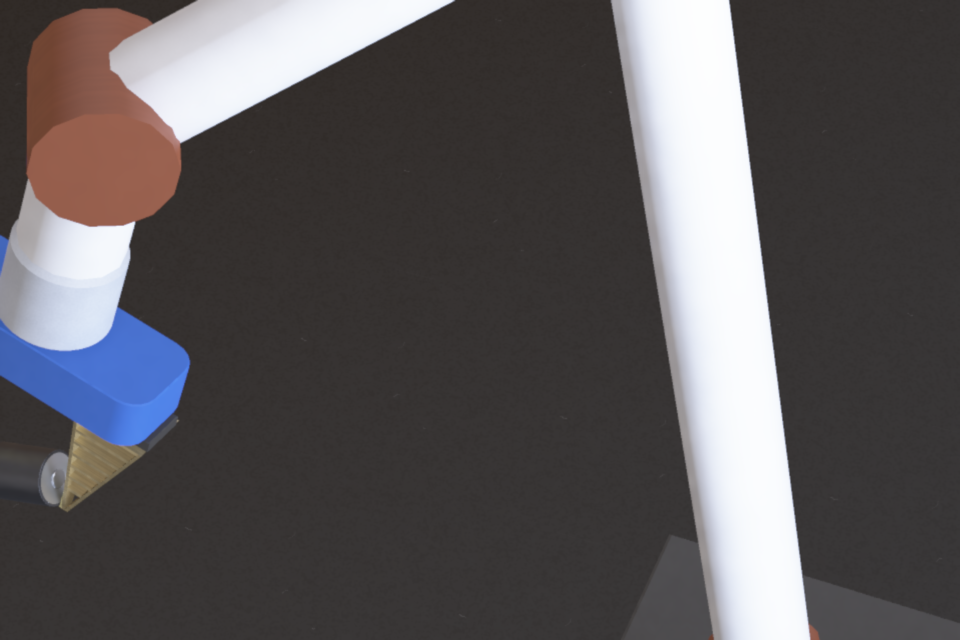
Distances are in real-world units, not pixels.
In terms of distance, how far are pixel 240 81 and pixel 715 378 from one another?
0.905 feet

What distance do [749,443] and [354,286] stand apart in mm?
1675

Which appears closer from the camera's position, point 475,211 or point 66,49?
point 66,49

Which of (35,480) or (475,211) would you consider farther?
(475,211)

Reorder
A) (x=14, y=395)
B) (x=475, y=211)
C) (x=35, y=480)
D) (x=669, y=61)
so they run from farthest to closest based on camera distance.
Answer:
(x=475, y=211), (x=14, y=395), (x=35, y=480), (x=669, y=61)

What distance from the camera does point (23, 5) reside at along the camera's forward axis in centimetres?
340.5

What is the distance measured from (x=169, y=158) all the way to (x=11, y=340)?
135 millimetres

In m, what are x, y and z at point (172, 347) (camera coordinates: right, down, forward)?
(-0.134, 0.012, 1.402)

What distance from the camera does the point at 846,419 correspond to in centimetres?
301.4

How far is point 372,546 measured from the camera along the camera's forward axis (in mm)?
2877

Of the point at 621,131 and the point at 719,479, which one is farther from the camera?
the point at 621,131

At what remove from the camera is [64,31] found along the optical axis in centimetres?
132.0

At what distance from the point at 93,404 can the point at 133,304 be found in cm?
171.8

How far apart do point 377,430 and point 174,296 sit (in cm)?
26.3

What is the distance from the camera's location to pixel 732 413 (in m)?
1.447

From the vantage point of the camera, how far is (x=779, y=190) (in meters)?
3.242

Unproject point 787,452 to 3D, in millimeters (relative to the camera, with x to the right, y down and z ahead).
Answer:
(285, 123, 2981)

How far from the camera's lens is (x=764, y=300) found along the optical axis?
1.419 meters

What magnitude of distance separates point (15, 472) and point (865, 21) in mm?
2127

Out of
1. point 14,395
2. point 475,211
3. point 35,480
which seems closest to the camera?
point 35,480

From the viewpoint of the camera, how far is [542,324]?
309.0 centimetres

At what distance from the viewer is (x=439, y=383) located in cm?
302.7

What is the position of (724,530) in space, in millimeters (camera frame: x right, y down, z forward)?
(115, 99, 1506)
